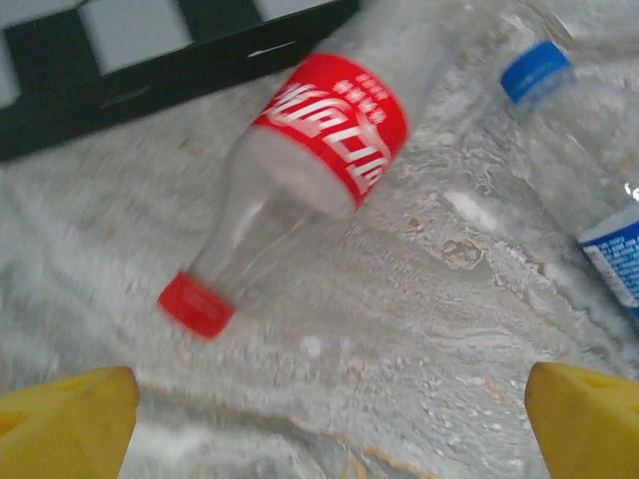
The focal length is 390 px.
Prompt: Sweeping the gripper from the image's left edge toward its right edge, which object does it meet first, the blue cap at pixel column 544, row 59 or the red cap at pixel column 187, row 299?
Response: The red cap

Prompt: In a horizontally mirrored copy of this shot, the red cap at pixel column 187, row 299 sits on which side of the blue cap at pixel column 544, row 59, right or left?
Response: Right

